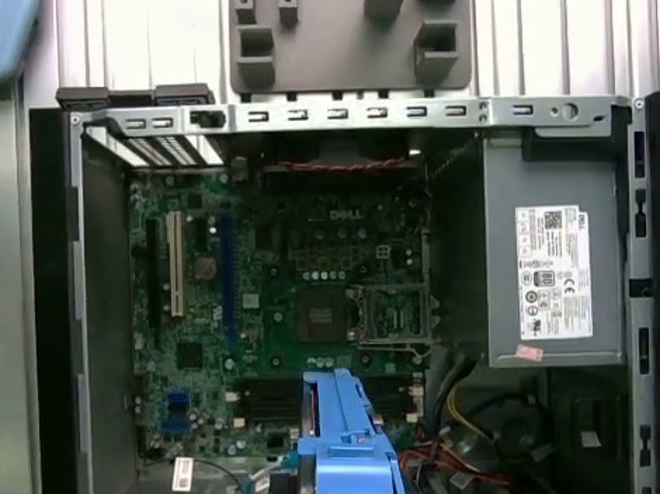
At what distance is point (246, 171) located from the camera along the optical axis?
17.55 inches

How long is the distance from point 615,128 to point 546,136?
0.041m

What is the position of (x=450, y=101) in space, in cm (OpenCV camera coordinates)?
(6.7, -8.1, 31.8)

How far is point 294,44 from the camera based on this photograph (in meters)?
0.488

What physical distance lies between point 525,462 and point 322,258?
240mm

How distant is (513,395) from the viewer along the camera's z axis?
1.546 feet

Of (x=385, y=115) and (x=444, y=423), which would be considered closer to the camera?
(x=385, y=115)

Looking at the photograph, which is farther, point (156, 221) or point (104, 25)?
point (104, 25)

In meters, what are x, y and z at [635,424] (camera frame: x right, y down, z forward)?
(0.175, 0.102, 0.315)

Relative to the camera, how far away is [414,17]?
49.3 cm

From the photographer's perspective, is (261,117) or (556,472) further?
(556,472)

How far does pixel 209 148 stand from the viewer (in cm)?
40.4

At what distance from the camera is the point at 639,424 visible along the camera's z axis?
1.034 ft

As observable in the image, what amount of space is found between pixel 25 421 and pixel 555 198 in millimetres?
457

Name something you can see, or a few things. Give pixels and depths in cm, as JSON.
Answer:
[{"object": "motherboard", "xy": [297, 299], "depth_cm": 46.1}]

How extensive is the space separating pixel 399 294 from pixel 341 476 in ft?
1.140

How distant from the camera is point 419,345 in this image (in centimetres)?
46.5

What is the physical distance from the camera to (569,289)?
328 mm
